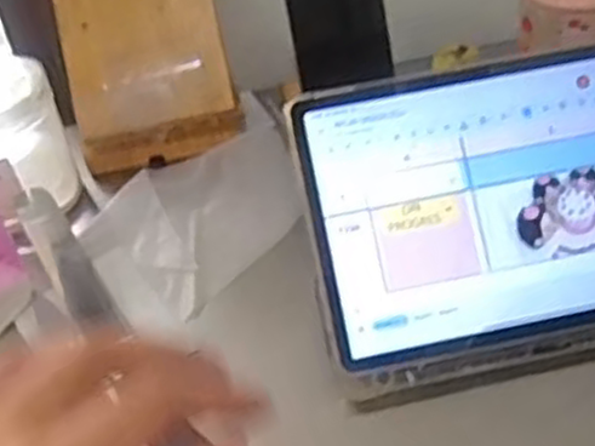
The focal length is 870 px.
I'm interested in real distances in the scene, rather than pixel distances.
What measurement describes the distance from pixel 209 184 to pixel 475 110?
0.761ft

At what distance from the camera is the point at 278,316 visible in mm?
580

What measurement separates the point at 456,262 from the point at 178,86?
0.30m

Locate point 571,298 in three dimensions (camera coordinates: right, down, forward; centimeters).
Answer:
(16.1, 4.5, 50.8)

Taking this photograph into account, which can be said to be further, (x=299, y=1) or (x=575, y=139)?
(x=299, y=1)

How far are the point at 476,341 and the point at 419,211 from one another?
0.272 feet

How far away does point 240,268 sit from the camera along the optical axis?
0.61 meters

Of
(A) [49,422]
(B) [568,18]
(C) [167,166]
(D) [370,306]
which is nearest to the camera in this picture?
(A) [49,422]

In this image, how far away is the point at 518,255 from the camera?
1.672ft

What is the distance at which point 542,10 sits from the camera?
0.64 meters

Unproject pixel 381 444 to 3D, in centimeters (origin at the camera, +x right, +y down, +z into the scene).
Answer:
(4.7, 12.5, 49.6)

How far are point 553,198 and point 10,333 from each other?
0.36 metres

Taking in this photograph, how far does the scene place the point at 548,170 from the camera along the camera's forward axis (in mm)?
516

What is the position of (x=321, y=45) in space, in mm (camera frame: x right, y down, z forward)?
(18, -135, 663)

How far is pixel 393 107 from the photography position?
519mm

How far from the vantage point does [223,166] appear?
675mm

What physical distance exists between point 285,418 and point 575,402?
0.555ft

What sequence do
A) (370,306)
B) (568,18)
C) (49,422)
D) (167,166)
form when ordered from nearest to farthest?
(49,422) → (370,306) → (568,18) → (167,166)

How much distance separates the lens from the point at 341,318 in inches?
20.06

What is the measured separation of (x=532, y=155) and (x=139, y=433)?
340mm

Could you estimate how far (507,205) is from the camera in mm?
513

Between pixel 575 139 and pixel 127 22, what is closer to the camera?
pixel 575 139

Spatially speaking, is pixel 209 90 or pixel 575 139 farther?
pixel 209 90
